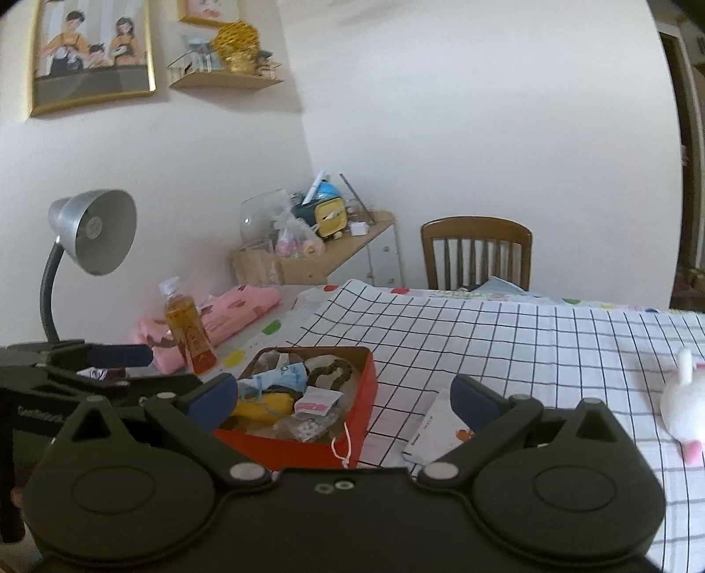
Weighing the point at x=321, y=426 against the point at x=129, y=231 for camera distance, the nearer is the point at x=321, y=426.
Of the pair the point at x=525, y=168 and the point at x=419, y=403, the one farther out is the point at x=525, y=168.
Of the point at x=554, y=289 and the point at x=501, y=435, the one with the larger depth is the point at x=554, y=289.
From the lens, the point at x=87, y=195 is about 35.0 centimeters away.
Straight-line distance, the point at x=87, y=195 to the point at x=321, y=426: 45.6 centimeters.
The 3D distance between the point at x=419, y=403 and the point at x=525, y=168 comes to 103.7 centimeters.
